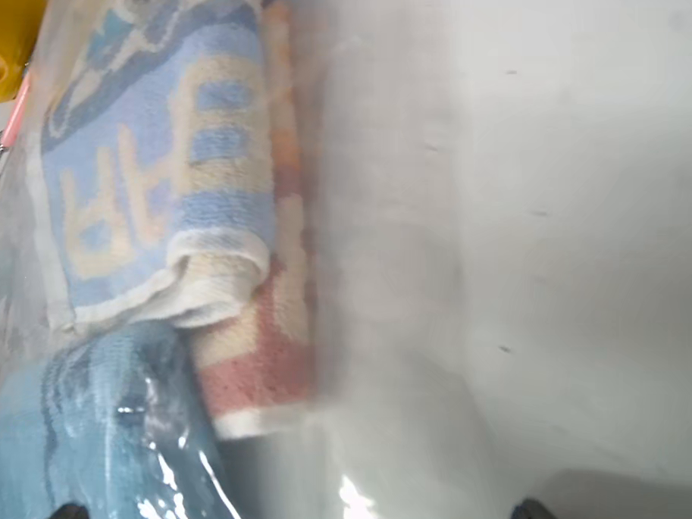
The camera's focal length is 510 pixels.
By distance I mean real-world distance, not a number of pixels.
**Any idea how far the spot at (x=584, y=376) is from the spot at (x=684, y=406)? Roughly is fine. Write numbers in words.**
Fifteen millimetres

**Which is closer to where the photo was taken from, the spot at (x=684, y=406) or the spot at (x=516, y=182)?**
The spot at (x=684, y=406)

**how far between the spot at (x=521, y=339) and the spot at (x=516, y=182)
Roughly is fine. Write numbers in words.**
Thirty-one millimetres

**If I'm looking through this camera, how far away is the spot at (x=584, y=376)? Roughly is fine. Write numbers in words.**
One hundred millimetres

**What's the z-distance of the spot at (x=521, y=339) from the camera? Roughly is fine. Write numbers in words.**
One hundred eight millimetres

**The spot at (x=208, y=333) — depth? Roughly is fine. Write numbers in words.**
One hundred forty-three millimetres

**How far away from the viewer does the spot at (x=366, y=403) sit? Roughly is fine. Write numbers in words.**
One hundred thirty-three millimetres

